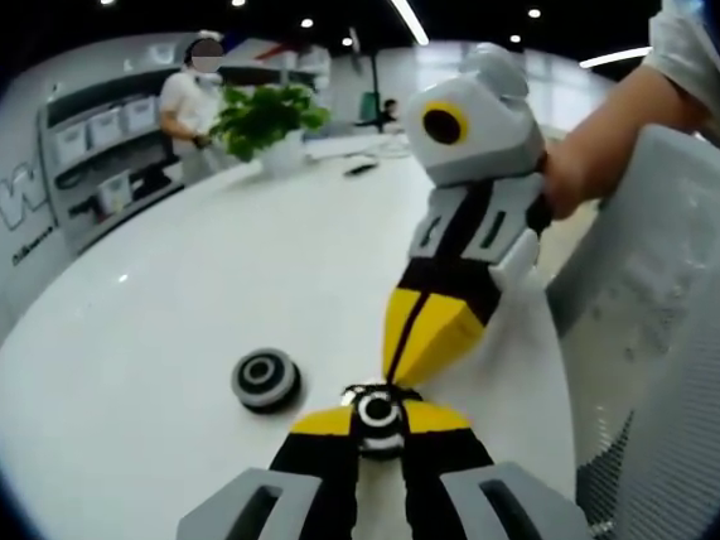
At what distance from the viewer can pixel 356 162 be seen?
78.5 cm

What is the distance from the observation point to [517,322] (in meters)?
0.179

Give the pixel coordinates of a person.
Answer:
[196, 111]

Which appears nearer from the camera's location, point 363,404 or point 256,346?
point 363,404

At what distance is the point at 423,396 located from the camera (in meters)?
0.141

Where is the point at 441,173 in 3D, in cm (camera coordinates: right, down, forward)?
(5.3, -6.4, 16.2)

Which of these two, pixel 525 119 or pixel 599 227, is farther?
pixel 599 227

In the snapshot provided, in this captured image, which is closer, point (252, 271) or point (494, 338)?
point (494, 338)

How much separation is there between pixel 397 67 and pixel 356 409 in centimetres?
563.9

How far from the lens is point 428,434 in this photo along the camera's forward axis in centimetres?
7.5

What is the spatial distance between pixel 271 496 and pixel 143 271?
438 mm

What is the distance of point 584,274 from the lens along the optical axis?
17.3cm

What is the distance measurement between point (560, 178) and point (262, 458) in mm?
255

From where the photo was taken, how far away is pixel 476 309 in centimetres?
11.2

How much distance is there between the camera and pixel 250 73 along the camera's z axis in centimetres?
245.6

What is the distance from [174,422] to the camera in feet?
0.425

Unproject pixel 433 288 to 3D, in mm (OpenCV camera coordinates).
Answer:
(37, 9, 131)

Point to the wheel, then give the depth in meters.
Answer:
(376, 409), 0.124 meters

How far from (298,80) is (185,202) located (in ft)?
12.566
